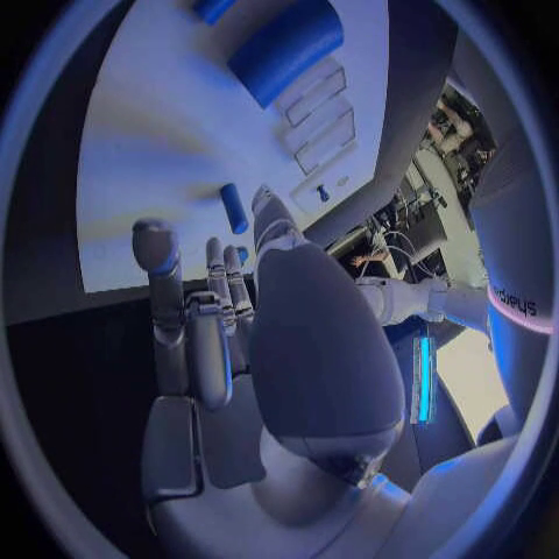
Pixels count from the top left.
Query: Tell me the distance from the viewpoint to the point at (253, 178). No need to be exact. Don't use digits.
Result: fifteen centimetres
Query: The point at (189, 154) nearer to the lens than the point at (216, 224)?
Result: yes
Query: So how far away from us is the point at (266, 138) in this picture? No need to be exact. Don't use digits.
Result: twelve centimetres
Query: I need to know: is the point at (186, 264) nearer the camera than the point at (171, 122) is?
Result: no
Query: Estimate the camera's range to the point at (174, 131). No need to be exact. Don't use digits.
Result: seven centimetres
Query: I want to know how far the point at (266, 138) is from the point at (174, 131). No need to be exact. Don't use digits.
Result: eight centimetres
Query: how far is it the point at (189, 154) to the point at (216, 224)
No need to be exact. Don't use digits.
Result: nine centimetres
